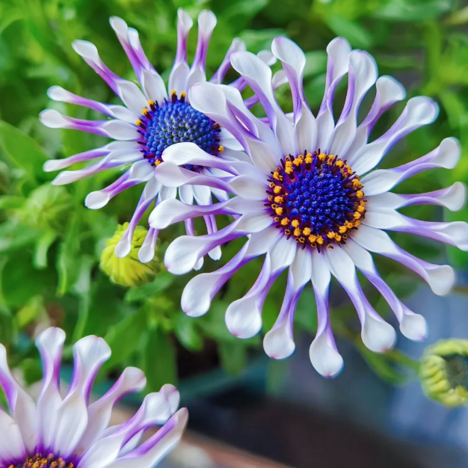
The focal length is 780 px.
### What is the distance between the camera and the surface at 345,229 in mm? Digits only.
139

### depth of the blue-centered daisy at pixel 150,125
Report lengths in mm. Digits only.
144

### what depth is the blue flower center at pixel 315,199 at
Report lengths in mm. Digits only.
142

